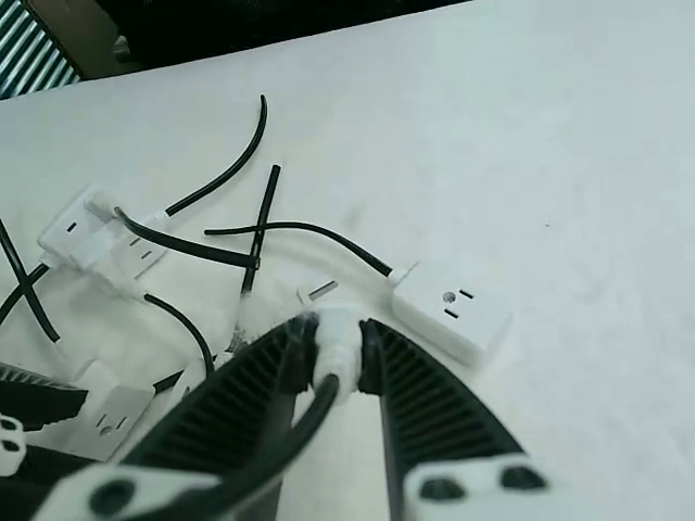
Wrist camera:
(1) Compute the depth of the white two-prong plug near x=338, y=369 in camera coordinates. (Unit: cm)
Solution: Around 11.3 centimeters.
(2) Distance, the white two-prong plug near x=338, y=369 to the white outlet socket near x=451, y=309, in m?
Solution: They're about 0.109 meters apart.
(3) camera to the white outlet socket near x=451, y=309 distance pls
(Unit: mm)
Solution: 212 millimeters, roughly.
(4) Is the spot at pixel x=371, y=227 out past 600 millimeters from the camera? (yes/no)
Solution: No.
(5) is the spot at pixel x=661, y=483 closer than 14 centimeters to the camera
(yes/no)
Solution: No.
